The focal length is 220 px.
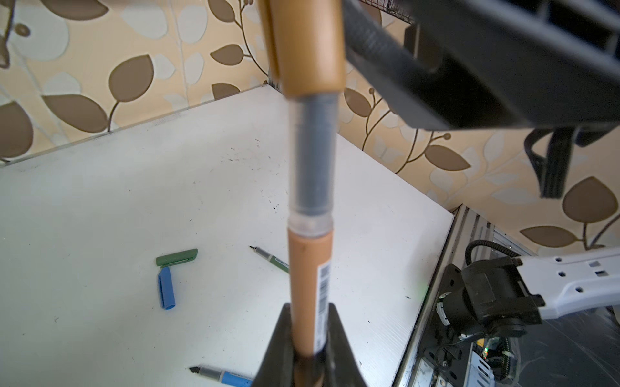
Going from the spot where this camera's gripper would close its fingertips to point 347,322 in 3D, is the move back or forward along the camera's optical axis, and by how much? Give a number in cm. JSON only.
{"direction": "forward", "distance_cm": 25.8}

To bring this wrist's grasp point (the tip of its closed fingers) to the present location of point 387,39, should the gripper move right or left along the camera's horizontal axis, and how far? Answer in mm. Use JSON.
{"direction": "right", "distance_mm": 21}

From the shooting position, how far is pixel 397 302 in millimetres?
392

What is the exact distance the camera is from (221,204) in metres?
0.434

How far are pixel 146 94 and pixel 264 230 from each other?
43.8 centimetres

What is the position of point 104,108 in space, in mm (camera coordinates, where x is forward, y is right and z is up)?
(478, -456, 175)

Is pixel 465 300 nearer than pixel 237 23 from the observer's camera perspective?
Yes

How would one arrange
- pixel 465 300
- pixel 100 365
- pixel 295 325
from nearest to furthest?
1. pixel 295 325
2. pixel 100 365
3. pixel 465 300

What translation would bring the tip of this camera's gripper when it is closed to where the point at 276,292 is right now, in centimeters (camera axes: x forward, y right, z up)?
(26.2, -5.4, -10.2)

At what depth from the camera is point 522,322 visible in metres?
0.278

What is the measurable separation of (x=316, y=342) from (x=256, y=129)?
0.594 metres

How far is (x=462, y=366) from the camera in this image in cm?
33.8

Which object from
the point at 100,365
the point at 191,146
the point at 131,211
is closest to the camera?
the point at 100,365

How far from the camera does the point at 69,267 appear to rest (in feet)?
1.036

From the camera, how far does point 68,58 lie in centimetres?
39.7

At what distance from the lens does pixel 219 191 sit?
0.451 meters

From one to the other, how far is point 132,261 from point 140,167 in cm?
19.9

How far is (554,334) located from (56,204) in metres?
0.932

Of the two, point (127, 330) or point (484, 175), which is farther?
point (484, 175)

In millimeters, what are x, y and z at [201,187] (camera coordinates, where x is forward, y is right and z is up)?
(447, -225, 10)

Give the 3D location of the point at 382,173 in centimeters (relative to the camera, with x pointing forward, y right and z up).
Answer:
(60.5, 20.3, 5.2)

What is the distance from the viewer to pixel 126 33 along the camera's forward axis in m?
0.439

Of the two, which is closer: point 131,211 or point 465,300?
point 465,300

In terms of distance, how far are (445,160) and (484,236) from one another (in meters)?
0.200

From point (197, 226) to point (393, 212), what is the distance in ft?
1.402

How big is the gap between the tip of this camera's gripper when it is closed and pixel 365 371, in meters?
0.307

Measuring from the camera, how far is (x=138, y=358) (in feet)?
0.897
